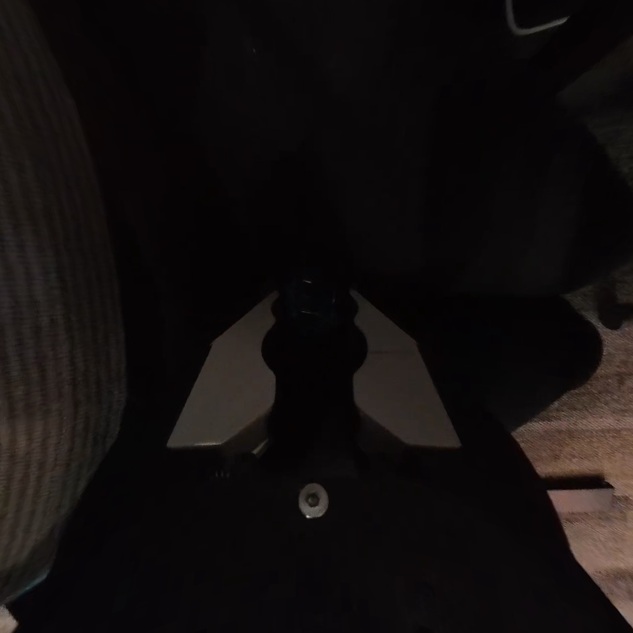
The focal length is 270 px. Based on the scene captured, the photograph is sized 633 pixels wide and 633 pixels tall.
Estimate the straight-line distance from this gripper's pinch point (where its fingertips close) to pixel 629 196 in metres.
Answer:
0.195

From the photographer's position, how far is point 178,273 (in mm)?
116

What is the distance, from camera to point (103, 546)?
47 mm

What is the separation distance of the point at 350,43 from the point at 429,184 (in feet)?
0.226

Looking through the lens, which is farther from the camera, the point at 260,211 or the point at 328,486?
the point at 260,211

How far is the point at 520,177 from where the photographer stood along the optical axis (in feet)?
0.480

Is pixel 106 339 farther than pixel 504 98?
No

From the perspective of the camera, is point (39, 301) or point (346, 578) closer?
point (346, 578)

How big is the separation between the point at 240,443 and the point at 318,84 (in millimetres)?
145

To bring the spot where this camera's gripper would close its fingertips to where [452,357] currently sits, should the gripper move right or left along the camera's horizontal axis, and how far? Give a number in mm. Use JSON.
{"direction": "right", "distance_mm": 90}

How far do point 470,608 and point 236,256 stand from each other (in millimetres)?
133

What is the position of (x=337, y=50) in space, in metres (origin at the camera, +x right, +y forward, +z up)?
(0.009, 0.114, 0.114)

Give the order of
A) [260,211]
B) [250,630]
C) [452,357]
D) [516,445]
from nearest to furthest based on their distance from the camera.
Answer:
[250,630] < [516,445] < [260,211] < [452,357]

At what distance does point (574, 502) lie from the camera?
0.770m

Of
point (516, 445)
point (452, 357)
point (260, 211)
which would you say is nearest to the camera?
point (516, 445)

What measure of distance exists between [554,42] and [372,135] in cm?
48.9

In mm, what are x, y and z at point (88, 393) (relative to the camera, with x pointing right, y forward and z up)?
(-72, 84, -24)

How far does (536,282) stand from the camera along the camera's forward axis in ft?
0.561

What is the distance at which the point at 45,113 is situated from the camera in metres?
0.073

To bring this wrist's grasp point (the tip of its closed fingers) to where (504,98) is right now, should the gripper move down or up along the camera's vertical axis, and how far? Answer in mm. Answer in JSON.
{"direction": "up", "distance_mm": 97}

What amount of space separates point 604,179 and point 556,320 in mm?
90

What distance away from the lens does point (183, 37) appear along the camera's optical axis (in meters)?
0.105

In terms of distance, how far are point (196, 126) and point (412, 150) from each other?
0.326ft

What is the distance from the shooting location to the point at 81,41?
0.295 feet

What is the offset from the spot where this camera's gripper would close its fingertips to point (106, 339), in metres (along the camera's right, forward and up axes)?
(-0.068, -0.066, -0.021)

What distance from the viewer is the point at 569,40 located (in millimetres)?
350

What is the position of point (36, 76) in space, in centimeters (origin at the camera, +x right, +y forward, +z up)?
(-7.7, 7.3, 6.6)
